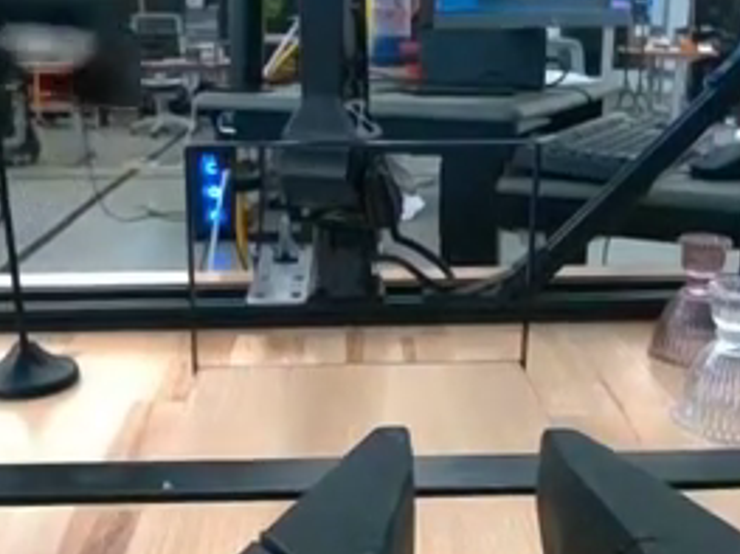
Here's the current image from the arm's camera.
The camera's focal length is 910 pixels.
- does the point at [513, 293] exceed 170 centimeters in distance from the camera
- nope
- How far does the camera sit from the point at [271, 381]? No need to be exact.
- 56 centimeters
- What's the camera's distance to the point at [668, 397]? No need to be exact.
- 56 centimeters
